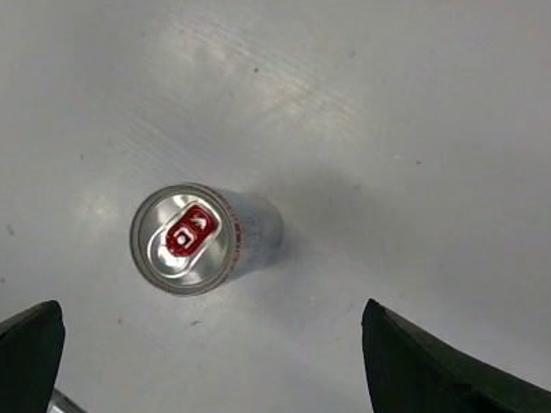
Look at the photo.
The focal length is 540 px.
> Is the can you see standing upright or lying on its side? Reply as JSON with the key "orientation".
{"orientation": "upright"}
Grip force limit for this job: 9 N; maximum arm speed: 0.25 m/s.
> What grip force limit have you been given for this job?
The grip force limit is 9 N.
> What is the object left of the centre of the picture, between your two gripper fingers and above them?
It is a drinks can with a red pull tab.
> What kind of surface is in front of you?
It is a plain, pale grey surface with small specks and marks on it.
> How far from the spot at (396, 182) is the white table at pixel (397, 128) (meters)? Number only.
0.034
